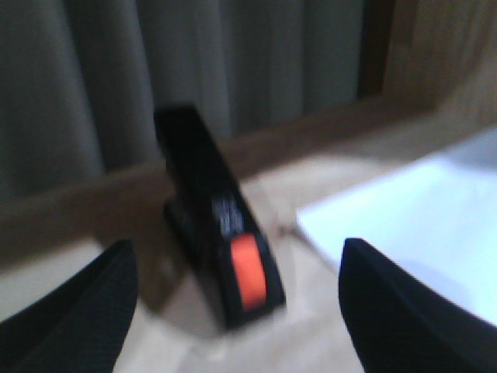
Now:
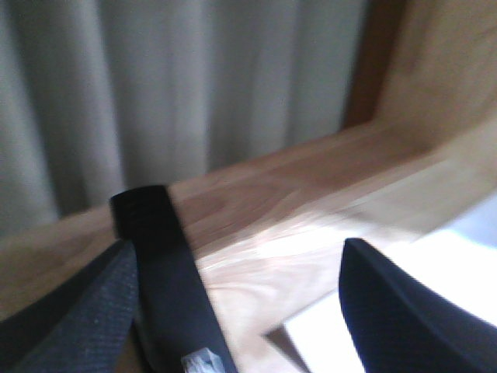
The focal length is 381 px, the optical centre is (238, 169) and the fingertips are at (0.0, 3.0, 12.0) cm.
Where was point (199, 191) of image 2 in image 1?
[227, 149]
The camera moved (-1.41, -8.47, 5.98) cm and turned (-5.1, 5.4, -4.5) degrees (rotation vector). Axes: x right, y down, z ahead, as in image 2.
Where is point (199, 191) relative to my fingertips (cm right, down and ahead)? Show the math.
In image 1: (227, 149)
Lens distortion: small
Without the rotation = (227, 149) rotated by (5.1, -5.4, 4.5) degrees = (194, 112)
Parallax in y = 112 - 191 = -79 px
Pixels from centre = 112 - 169 = -57 px
Depth = (focal length * move down - pixels from centre * move ahead) / parallax = (381 * (-8.47) - (-57) * 5.98) / (-79) = (-3227.07 - (-340.86)) / (-79) = -2886.21 / (-79) = 36.5 cm
Right of the camera = (x - centre x) * depth / focal length = (199 - 238) * 36.5 / 381 = -3.7 cm
Down from the camera = (y - centre y) * depth / focal length = (191 - 169) * 36.5 / 381 = 2.1 cm
Offset = (right, down, depth) - fingertips = (-3.7, 2.1, 36.5) - (0.0, 3.0, 12.0) = (-3.7, -0.9, 24.5) cm
If I closed now, would that point be between the fingertips? no
